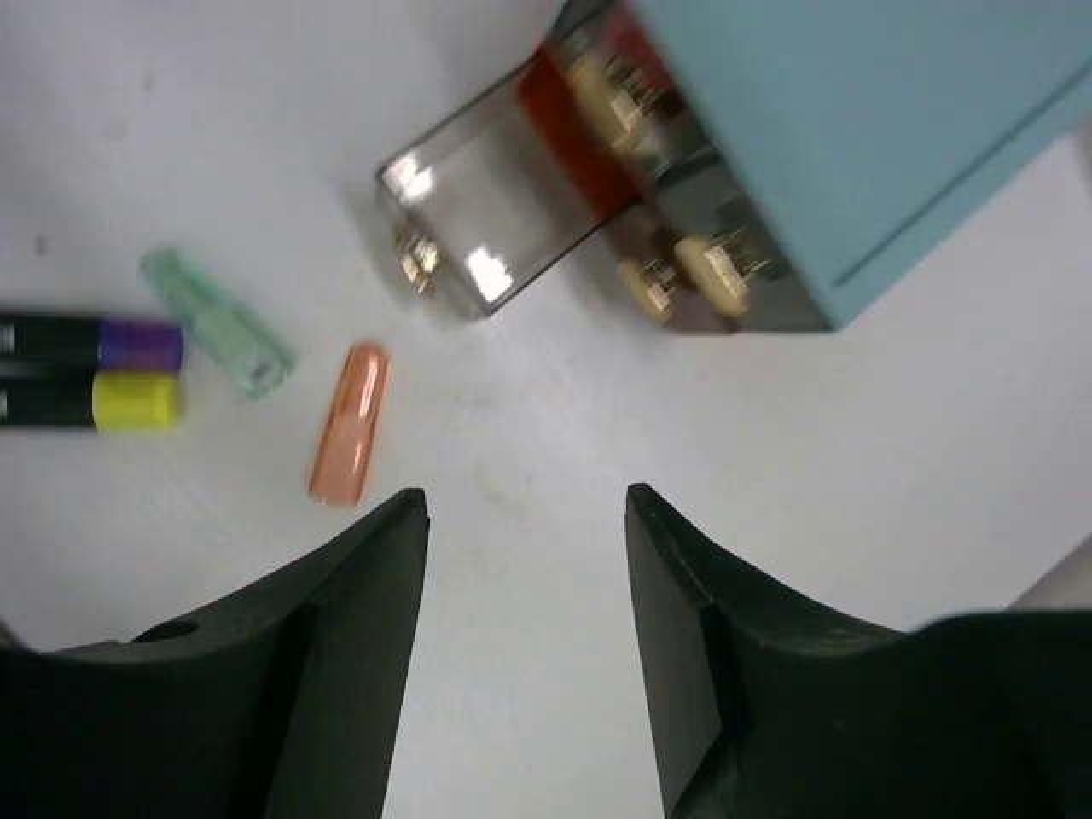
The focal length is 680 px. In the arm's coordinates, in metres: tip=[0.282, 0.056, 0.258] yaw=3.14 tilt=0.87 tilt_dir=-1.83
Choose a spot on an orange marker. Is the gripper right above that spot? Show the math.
Orange marker: pixel (338, 473)
Spot straight below the gripper: (420, 435)
Gap right in the picture ≈ -0.044 m
Gap up in the picture ≈ -0.017 m
Picture right, in the arm's axes = (cos(yaw), sin(yaw)) = (cos(3.14), sin(3.14)) = (-1.000, 0.002)
Picture up, in the arm's axes = (-sin(yaw), cos(yaw)) = (-0.002, -1.000)
Move = gap right × picture right + gap up × picture up = -0.044 × (-1.000, 0.002) + (-0.017) × (-0.002, -1.000) = (0.044, 0.017) m
Goal = tip + move = (0.282, 0.056) + (0.044, 0.017) = (0.326, 0.073) m
Length of the move = √(0.044² + 0.017²) = 0.047 m
Lined up (within 0.02 m)? 0.047 ≥ 0.02, so no
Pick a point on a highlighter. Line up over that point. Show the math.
Highlighter: pixel (108, 401)
Spot straight below the gripper: (420, 435)
Gap right in the picture ≈ -0.146 m
Gap up in the picture ≈ 0.022 m
Picture right, in the arm's axes = (cos(yaw), sin(yaw)) = (cos(3.14), sin(3.14)) = (-1.000, 0.002)
Picture up, in the arm's axes = (-sin(yaw), cos(yaw)) = (-0.002, -1.000)
Move = gap right × picture right + gap up × picture up = -0.146 × (-1.000, 0.002) + 0.022 × (-0.002, -1.000) = (0.146, -0.022) m
Goal = tip + move = (0.282, 0.056) + (0.146, -0.022) = (0.428, 0.034) m
Length of the move = √(0.146² + (-0.022)²) = 0.148 m
Lined up to begin with (within 0.02 m)? 0.148 ≥ 0.02, so no
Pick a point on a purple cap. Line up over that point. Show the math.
Purple cap: pixel (130, 345)
Spot straight below the gripper: (420, 435)
Gap right in the picture ≈ -0.136 m
Gap up in the picture ≈ 0.048 m
Picture right, in the arm's axes = (cos(yaw), sin(yaw)) = (cos(3.14), sin(3.14)) = (-1.000, 0.002)
Picture up, in the arm's axes = (-sin(yaw), cos(yaw)) = (-0.002, -1.000)
Move = gap right × picture right + gap up × picture up = -0.136 × (-1.000, 0.002) + 0.048 × (-0.002, -1.000) = (0.136, -0.048) m
Goal = tip + move = (0.282, 0.056) + (0.136, -0.048) = (0.418, 0.008) m
Length of the move = √(0.136² + (-0.048)²) = 0.144 m
Lined up to begin with (within 0.02 m)? 0.144 ≥ 0.02, so no
